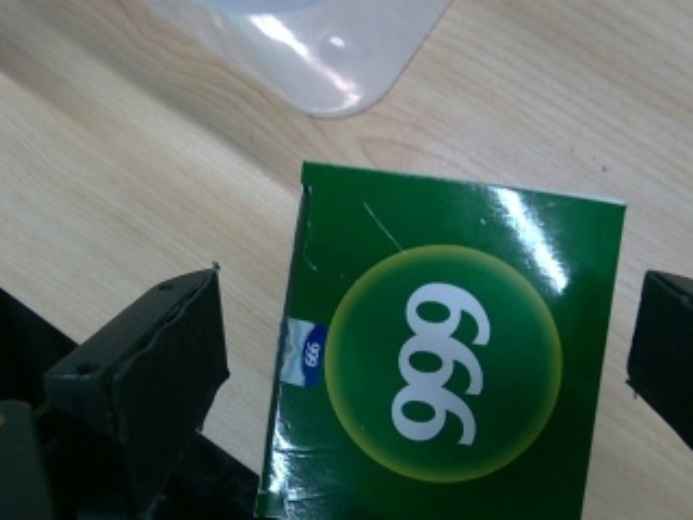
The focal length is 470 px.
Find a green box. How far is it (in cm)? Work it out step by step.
Pixel: (445, 330)
Edge pixels: (282, 337), (597, 382)
Apparent size = sqrt((597 - 282)^2 + (382 - 337)^2) = 318 px
True size: about 7.1 cm
Distance = focal length * true size / apparent size = 470 * 7.1 / 318 = 10.5 cm
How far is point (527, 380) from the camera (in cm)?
10.3
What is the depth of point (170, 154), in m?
0.19
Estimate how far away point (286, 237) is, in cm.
18.8
